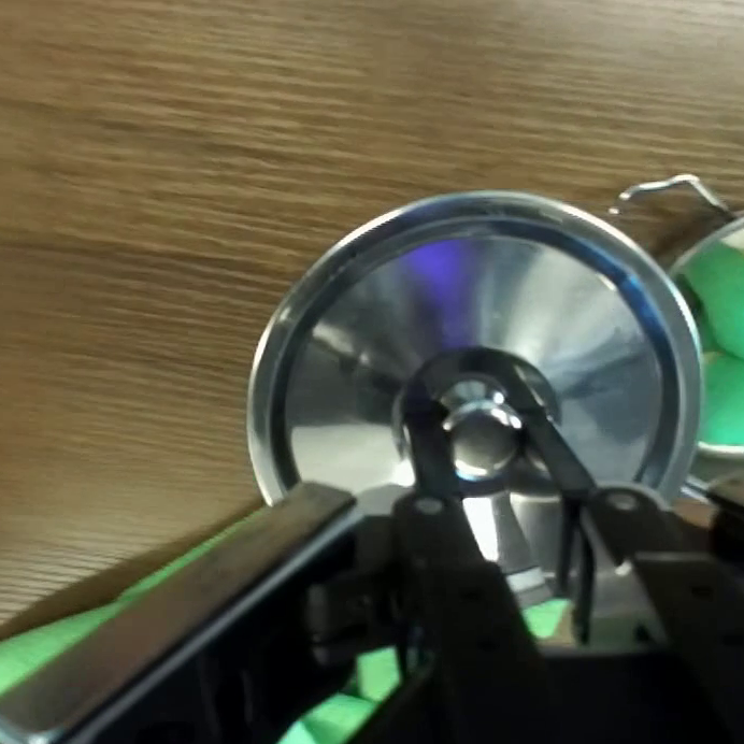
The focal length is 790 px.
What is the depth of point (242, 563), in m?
0.111
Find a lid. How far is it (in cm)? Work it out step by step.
Position in the image: (491, 269)
Edge pixels: (259, 347), (696, 344)
Span in the image = √((696 - 259)² + (347 - 344)²) = 437 px
Actual span ≈ 9.9 cm
Depth = focal length × actual span / span in the image = 790 × 9.9 / 437 = 17.9 cm
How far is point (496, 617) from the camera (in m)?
0.093
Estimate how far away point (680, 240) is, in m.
0.267
